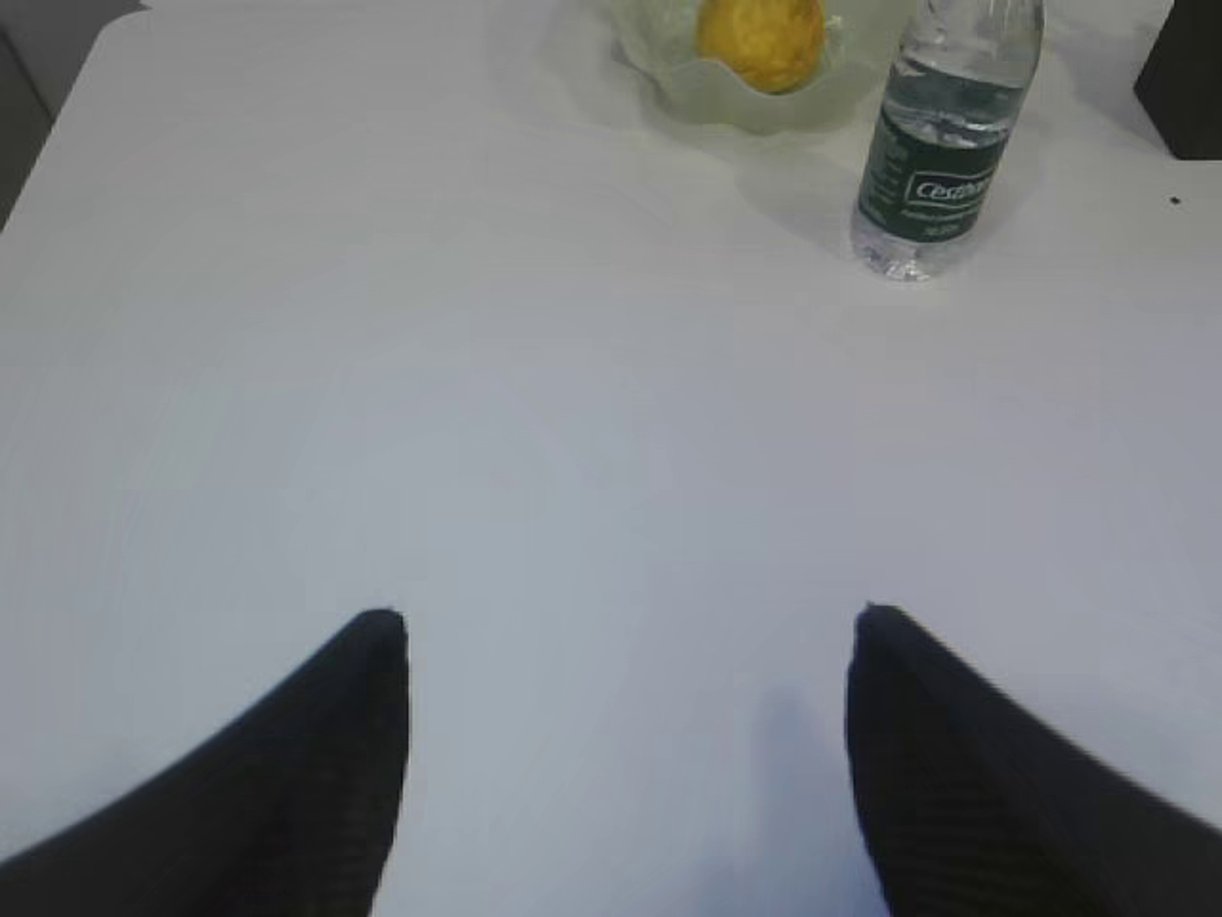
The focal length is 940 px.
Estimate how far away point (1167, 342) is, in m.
0.42
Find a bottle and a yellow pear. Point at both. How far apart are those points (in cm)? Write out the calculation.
Bottle: at (969, 52), depth ≈ 35.7 cm
Yellow pear: at (770, 39), depth ≈ 48.0 cm
Gap in the image plane ≈ 7.8 cm
Depth gap = 48.0 - 35.7 = 12.3 cm
Total distance = √(gap in the image plane² + depth gap²) = √(7.8² + 12.3²) = 14.6 cm
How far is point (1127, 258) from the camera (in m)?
0.45
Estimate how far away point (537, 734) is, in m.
0.31
